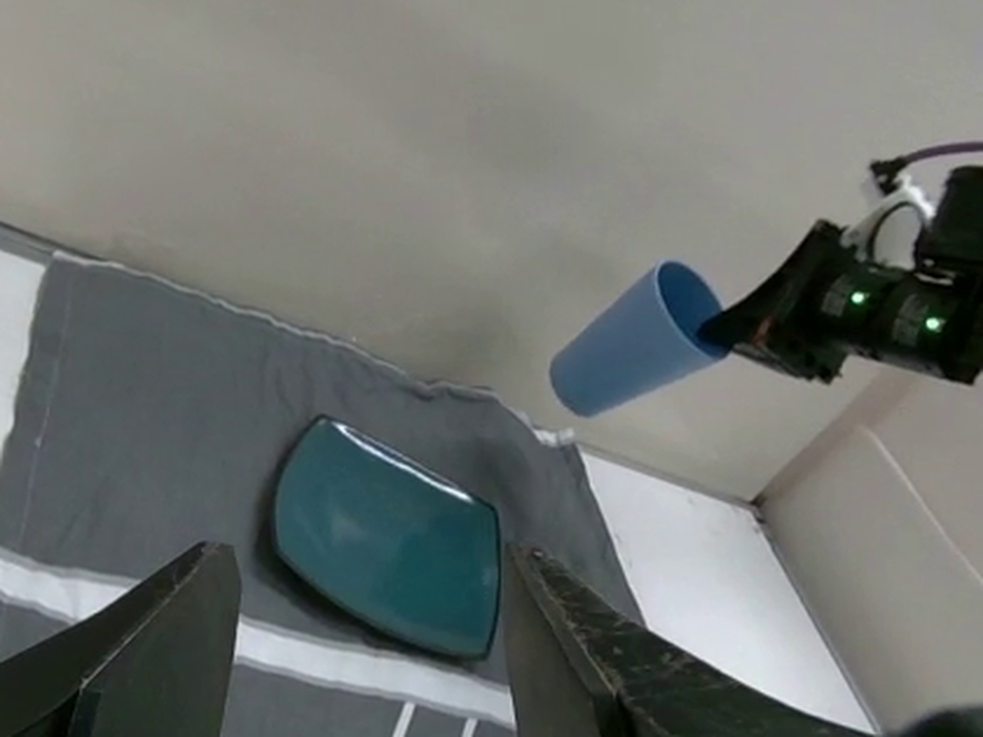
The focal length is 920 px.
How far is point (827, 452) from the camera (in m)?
1.071
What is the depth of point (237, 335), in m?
0.743
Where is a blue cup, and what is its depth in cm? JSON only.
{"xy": [640, 345], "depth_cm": 66.6}
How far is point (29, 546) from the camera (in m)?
0.510
